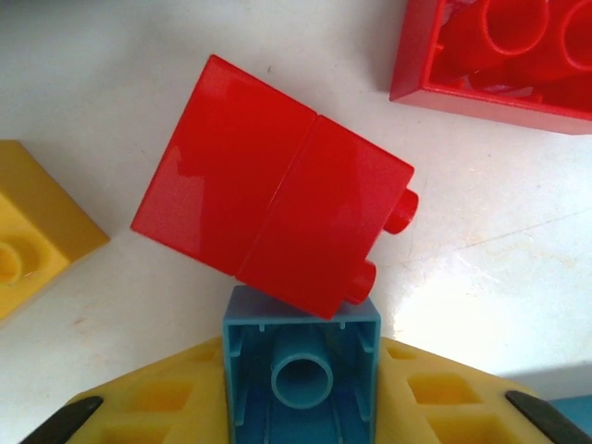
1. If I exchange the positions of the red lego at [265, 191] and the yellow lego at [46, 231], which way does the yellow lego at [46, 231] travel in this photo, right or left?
Right
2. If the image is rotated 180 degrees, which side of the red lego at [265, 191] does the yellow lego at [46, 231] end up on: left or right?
Right
